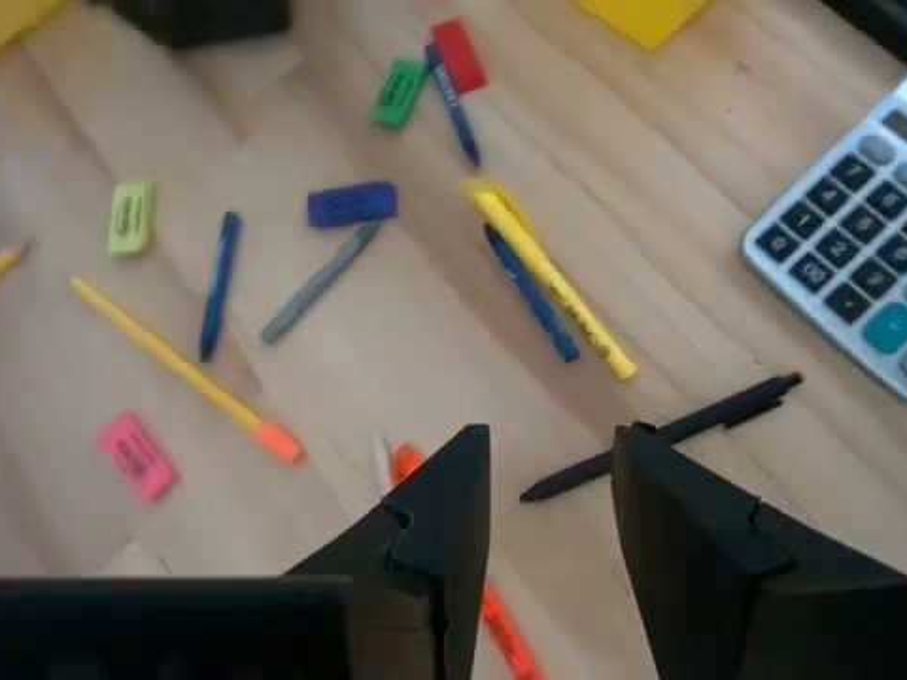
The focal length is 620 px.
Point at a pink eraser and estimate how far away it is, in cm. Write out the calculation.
Position in the image: (140, 459)
Edge pixels: (120, 471), (156, 443)
Span in pixels = √((156 - 120)² + (471 - 443)²) = 46 px
Real span ≈ 2.2 cm
Depth = focal length × real span / span in pixels = 620 × 2.2 / 46 = 29.7 cm
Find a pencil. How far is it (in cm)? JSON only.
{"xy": [271, 435], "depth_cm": 30.8}
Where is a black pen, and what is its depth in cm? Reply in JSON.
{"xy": [758, 399], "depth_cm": 29.1}
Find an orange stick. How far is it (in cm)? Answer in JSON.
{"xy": [511, 635], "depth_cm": 27.3}
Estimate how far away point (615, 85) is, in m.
0.357
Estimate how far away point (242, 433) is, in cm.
31.7
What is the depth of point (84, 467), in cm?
31.9
